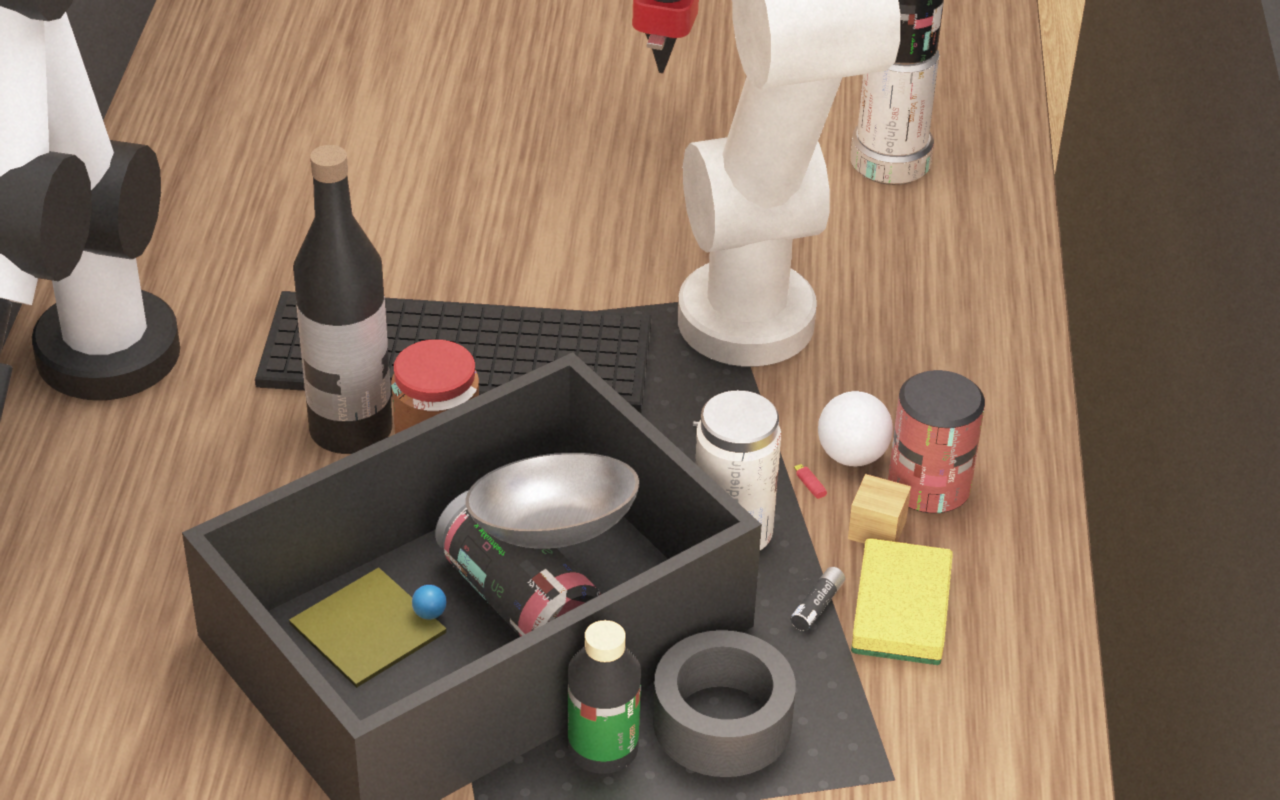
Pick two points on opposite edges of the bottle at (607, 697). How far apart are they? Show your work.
Physical size ≈ 5.4 cm
Edges: (568, 697), (639, 697)
Apparent size = 639 − 568 = 71 px
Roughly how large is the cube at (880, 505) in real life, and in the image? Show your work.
Physical size ≈ 5.2 cm
Edges: (872, 538), (887, 480)
Apparent size = √((887 − 872)² + (538 − 480)²) = 60 px
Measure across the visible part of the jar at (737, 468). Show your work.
Physical size ≈ 6.8 cm
Edges: (697, 465), (777, 472)
Apparent size = √((777 − 697)² + (472 − 465)²) = 80 px
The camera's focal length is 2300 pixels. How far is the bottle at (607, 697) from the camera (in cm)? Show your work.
Distance = focal length × physical size ÷ apparent size = 2300 × 5.4 ÷ 71 = 174.9 cm
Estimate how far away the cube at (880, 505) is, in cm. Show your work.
Distance = focal length × physical size ÷ apparent size = 2300 × 5.2 ÷ 60 = 199.3 cm
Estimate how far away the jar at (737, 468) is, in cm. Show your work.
Distance = focal length × physical size ÷ apparent size = 2300 × 6.8 ÷ 80 = 195.5 cm
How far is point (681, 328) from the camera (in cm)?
219.4
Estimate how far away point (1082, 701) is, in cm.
186.8
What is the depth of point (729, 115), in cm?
248.0
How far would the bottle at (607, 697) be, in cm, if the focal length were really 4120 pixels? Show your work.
Distance = focal length × physical size ÷ apparent size = 4120 × 5.4 ÷ 71 = 313.4 cm
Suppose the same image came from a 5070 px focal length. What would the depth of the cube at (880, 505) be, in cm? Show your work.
Distance = focal length × physical size ÷ apparent size = 5070 × 5.2 ÷ 60 = 439.4 cm
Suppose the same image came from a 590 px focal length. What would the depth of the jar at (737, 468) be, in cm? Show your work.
Distance = focal length × physical size ÷ apparent size = 590 × 6.8 ÷ 80 = 50.1 cm
